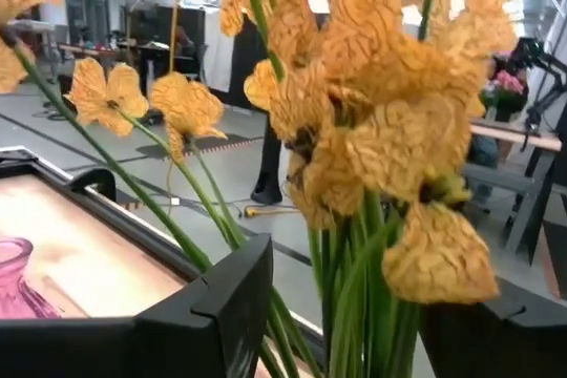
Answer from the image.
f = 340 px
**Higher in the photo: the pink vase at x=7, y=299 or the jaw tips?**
the jaw tips

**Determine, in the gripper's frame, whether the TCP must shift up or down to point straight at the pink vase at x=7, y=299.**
down

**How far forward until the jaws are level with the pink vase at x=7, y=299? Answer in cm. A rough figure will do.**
9

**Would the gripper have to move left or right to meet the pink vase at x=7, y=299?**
left

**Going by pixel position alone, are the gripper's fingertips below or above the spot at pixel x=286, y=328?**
above

